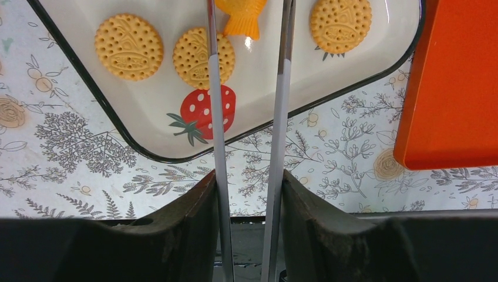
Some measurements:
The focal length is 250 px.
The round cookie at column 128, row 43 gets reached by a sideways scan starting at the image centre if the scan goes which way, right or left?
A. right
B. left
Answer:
B
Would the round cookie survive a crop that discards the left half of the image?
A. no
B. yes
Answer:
A
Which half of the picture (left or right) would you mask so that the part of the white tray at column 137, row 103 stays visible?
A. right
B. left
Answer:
A
